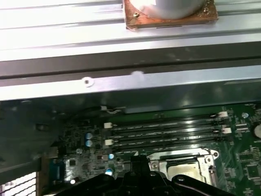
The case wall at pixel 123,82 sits 74 mm from the camera.
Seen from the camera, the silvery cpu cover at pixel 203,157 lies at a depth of 203 mm.
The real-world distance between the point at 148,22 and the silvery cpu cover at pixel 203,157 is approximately 219 mm.
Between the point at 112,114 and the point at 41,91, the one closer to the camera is the point at 41,91.
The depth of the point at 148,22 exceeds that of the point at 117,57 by 190 mm.
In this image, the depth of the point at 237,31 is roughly 273 mm.
